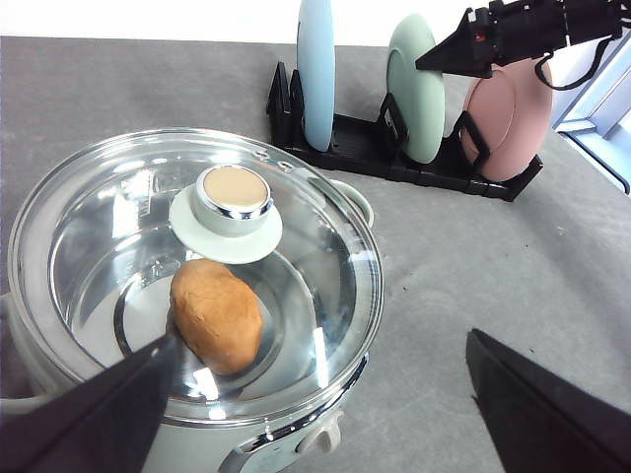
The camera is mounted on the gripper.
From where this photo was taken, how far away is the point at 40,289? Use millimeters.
about 261 millimeters
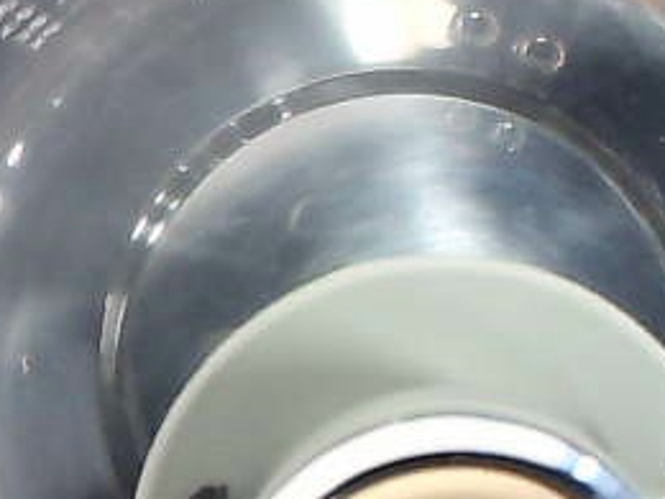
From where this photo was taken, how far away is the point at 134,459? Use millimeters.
about 272 millimeters
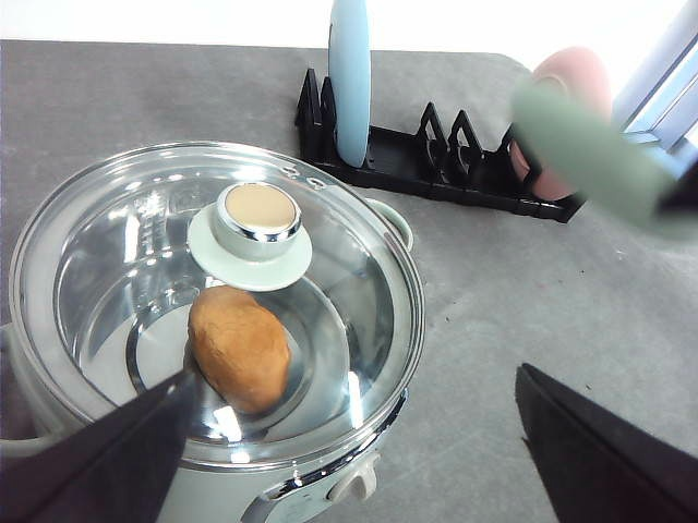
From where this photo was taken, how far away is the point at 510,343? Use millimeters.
about 544 millimeters
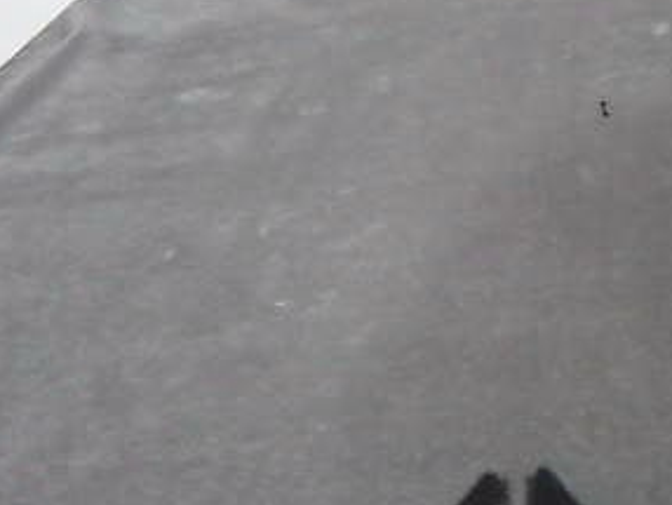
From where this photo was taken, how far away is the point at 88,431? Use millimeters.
about 361 millimeters
